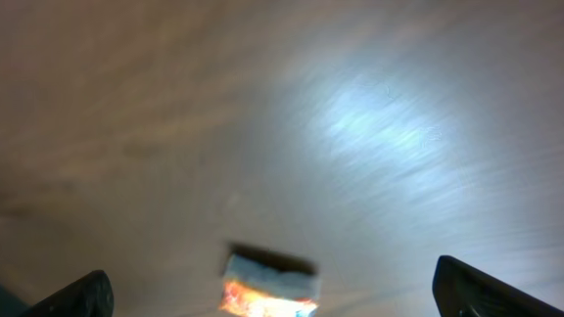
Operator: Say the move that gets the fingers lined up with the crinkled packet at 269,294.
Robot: Right: 0.003 m, then down: 0.102 m.
